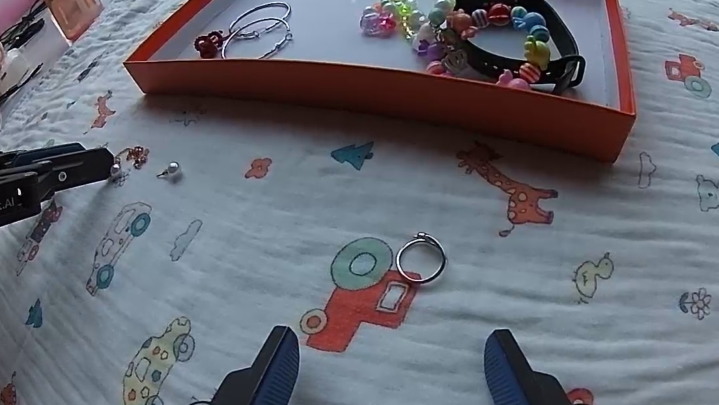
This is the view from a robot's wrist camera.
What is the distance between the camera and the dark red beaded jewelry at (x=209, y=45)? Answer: It's about 23.8 centimetres away.
